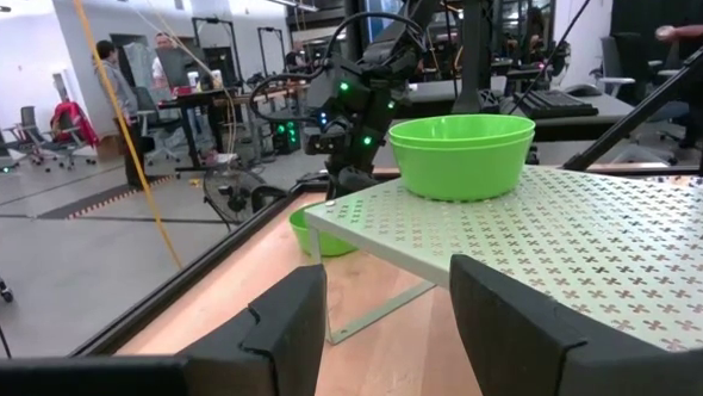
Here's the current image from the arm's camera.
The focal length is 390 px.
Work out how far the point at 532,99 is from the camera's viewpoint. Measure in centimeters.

Approximately 110 centimeters.

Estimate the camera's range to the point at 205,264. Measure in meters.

0.50 meters or so.

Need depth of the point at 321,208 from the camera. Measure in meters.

It's about 0.32 meters away.

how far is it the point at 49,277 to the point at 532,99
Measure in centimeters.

Straight line: 276 centimeters.

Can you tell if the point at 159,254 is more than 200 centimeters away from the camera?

Yes.

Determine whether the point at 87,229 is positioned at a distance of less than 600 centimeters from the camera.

Yes.

